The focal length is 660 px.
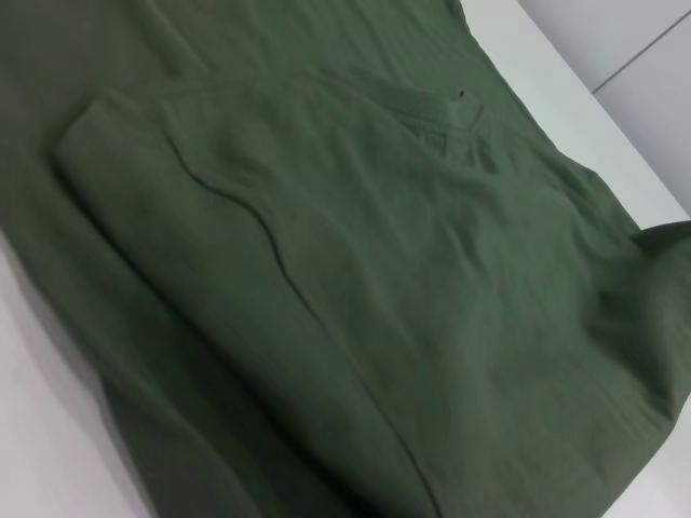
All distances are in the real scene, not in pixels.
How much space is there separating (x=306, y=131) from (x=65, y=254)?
156 millimetres

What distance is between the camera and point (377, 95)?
1.333ft

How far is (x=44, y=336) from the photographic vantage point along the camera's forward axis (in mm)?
192

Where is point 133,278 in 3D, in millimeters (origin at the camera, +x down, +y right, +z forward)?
(5, -67, 215)

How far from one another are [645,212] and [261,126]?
1.702 ft

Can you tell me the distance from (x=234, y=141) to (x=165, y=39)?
62 millimetres

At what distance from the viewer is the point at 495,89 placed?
1.936 feet

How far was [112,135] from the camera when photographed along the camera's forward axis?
0.793 feet

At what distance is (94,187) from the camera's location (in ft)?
0.73

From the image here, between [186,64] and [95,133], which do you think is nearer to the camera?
[95,133]

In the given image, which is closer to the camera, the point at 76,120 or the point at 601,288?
the point at 76,120

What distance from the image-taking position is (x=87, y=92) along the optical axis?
0.25 metres

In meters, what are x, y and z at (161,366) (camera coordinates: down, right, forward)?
(0.032, -0.055, 0.207)

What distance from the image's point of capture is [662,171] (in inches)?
35.04

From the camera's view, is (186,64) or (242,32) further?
(242,32)

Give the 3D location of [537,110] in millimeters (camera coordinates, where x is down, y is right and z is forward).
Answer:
(-151, 195, 652)

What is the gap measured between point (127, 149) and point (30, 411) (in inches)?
4.07

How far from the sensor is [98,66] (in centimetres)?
26.4

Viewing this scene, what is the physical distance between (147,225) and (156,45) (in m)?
0.11

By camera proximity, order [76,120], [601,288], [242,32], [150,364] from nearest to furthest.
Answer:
1. [150,364]
2. [76,120]
3. [242,32]
4. [601,288]

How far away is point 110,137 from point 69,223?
1.72 inches

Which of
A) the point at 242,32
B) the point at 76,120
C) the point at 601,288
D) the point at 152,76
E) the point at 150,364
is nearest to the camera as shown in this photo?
the point at 150,364

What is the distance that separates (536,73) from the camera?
0.74 m
